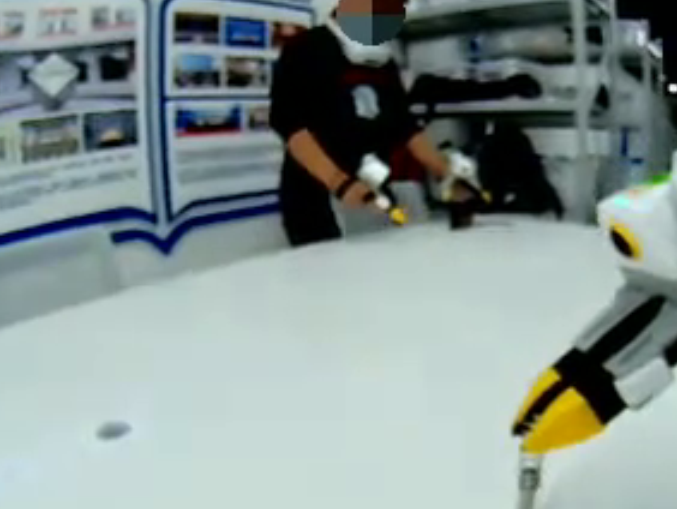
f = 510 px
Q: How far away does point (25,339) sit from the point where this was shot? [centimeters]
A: 79 centimeters
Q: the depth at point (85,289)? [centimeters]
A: 101 centimeters
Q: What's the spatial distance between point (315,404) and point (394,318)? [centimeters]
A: 29 centimeters
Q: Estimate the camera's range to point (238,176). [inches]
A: 102 inches
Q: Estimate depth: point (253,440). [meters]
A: 0.46 meters
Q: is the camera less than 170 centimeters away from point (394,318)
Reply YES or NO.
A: YES
